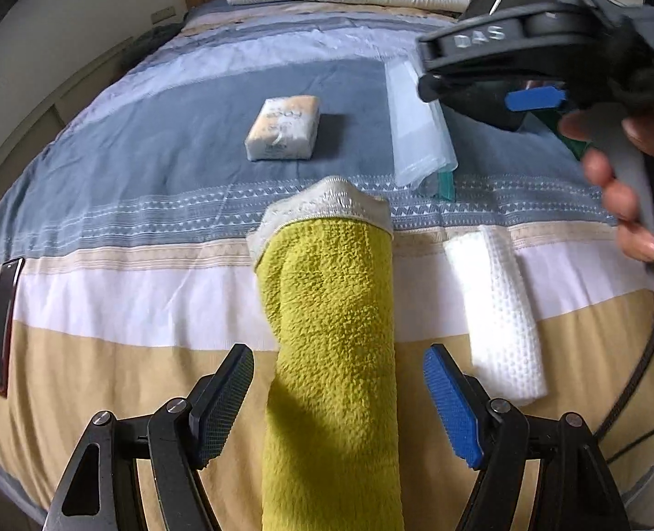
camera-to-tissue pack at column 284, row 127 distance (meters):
0.189
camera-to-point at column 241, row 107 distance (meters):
0.256
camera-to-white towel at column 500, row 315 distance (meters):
0.115
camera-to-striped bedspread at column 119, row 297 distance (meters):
0.145
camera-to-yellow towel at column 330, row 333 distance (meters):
0.103
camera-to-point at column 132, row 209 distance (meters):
0.184
